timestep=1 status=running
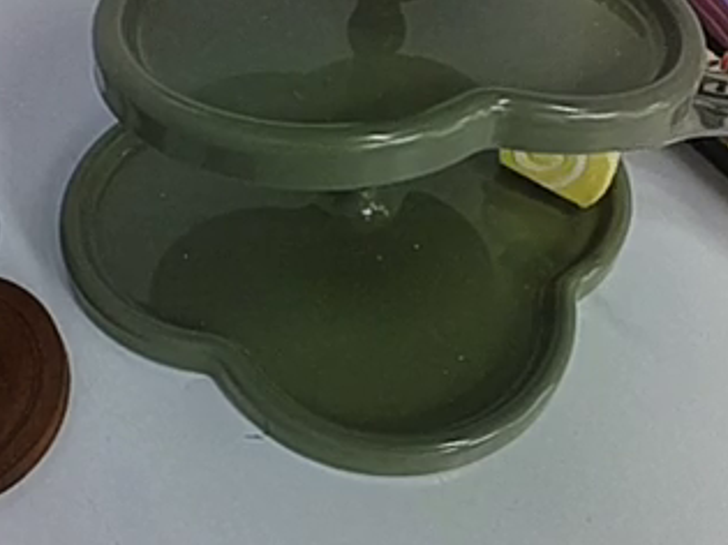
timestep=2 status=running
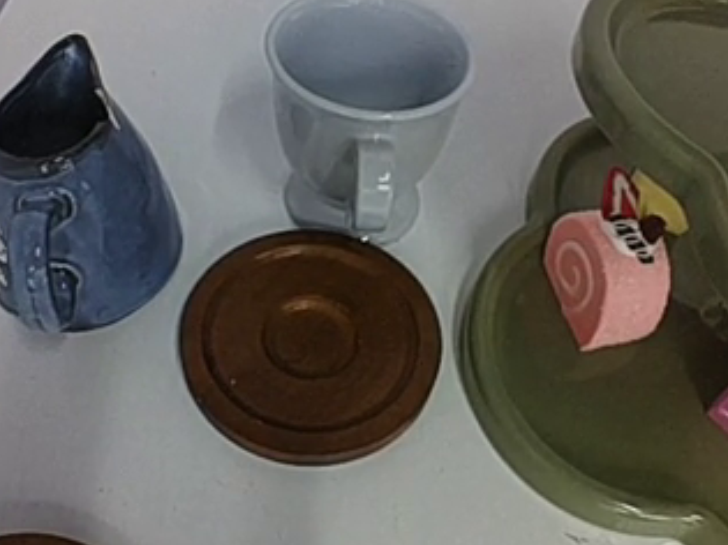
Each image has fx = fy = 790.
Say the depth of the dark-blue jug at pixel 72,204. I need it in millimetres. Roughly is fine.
281
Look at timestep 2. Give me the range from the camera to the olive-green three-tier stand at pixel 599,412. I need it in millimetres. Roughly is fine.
319
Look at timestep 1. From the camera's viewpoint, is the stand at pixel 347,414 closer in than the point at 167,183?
Yes
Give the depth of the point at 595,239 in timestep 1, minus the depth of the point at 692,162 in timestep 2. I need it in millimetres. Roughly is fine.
158
